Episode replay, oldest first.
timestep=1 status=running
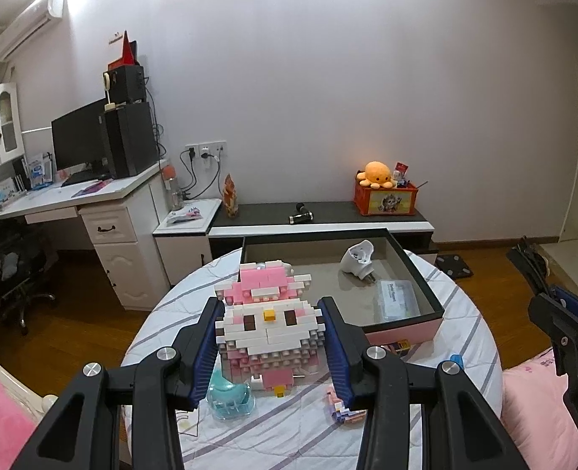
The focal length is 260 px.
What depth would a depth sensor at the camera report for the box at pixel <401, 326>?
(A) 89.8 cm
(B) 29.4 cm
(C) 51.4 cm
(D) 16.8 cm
B
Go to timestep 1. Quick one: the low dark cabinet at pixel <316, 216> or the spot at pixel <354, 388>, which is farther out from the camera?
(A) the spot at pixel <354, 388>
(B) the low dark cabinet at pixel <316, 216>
B
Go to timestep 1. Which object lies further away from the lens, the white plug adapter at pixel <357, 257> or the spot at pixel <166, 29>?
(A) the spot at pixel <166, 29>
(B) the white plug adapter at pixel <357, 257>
A
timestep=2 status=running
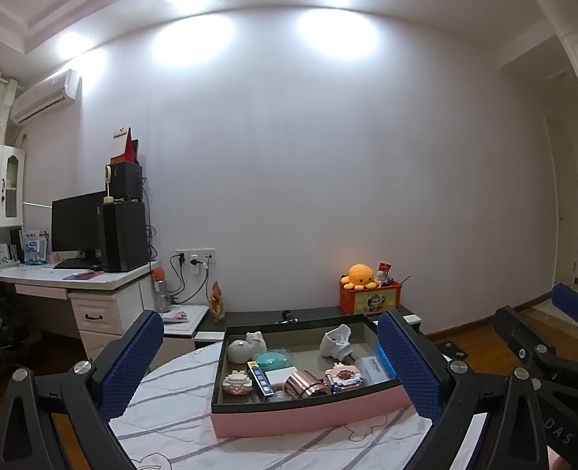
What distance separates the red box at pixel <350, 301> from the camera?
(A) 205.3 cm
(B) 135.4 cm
B
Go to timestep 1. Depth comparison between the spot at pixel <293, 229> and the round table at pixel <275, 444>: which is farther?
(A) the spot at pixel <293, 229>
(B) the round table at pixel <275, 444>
A
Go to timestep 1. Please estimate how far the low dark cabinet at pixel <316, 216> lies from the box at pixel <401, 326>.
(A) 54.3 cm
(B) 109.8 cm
B
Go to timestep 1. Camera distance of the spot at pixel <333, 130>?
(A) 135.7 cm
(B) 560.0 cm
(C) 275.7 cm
A
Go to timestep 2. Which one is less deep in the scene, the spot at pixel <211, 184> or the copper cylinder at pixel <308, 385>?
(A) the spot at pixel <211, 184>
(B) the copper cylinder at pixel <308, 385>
B
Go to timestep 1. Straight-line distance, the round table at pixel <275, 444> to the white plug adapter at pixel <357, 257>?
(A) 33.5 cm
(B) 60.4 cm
A
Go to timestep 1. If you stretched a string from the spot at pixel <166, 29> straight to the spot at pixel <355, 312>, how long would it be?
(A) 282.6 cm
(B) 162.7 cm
B
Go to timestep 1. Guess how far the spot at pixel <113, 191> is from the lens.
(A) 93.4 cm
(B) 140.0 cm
A
